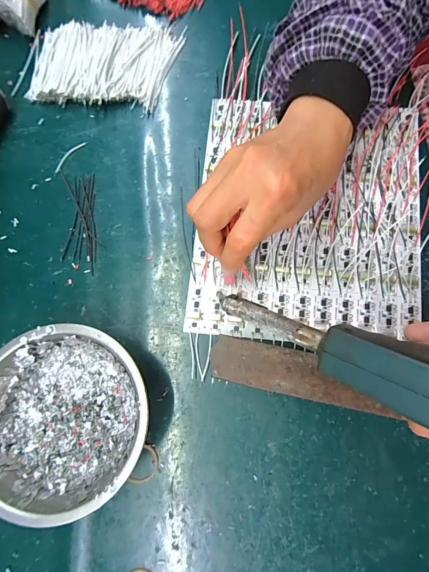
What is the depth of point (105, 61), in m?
0.297
